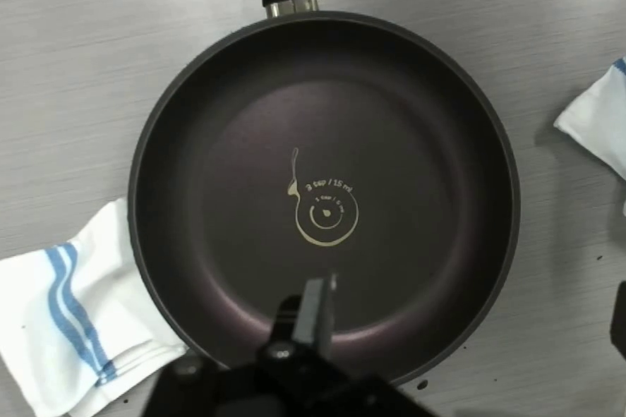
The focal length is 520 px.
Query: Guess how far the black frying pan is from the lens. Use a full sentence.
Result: The black frying pan appears at a camera distance of 46.0 centimeters.
